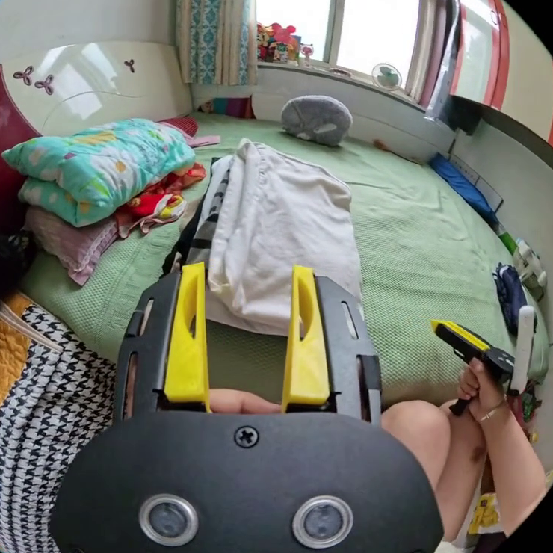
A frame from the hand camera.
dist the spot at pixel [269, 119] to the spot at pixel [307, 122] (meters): 0.544
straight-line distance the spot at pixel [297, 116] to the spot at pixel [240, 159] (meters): 1.142
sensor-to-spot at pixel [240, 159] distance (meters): 0.387
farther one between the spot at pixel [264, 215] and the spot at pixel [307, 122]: spot at pixel [307, 122]
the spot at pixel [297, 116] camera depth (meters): 1.154
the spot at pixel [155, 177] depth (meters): 0.520
